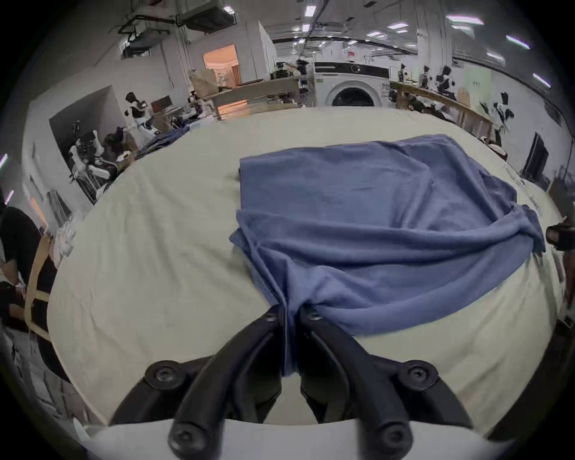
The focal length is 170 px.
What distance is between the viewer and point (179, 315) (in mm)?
137

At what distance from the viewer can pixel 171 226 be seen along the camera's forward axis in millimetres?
222

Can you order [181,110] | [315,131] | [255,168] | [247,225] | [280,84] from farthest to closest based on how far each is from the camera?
[181,110], [280,84], [315,131], [255,168], [247,225]

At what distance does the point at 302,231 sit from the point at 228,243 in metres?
0.087

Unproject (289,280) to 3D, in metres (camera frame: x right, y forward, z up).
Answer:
(0.001, 0.153, -0.046)

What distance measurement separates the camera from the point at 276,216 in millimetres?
204

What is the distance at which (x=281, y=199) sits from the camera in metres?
0.218

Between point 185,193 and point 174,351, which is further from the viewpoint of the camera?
point 185,193

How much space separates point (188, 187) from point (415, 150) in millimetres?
447

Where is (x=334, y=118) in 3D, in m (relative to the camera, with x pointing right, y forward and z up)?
(0.160, 0.493, 0.386)

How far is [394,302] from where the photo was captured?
0.446ft

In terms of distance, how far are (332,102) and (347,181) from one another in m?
1.201

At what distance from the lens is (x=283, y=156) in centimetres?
26.4

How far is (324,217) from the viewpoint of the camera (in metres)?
0.208

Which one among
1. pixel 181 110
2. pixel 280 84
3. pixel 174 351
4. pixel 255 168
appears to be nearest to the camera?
pixel 174 351

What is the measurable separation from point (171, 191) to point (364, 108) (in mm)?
864

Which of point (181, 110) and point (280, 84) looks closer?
point (280, 84)

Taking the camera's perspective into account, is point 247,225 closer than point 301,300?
No

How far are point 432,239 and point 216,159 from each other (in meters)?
0.427

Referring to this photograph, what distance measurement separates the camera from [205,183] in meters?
0.287

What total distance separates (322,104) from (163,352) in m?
1.438

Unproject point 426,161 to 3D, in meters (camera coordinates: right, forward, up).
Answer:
(0.262, 0.234, 0.130)

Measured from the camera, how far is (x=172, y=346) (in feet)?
0.380
